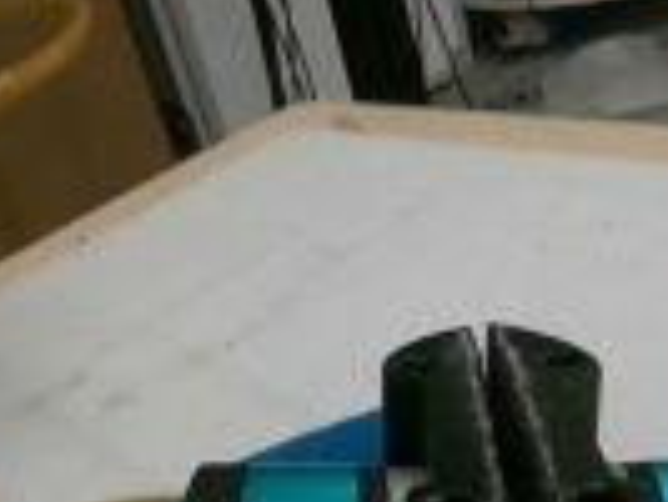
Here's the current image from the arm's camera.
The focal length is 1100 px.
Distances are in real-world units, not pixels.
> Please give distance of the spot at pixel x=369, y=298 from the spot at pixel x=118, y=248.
Close to 19.4 centimeters.
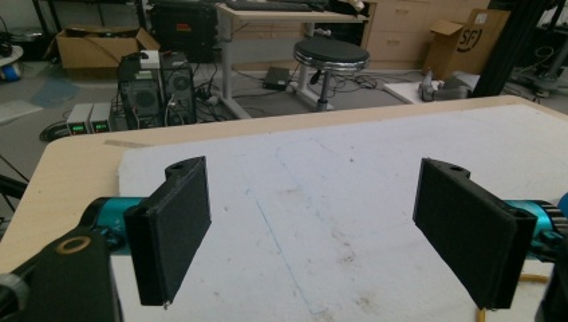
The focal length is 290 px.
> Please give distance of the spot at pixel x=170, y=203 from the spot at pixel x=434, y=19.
Close to 344.6 centimeters.
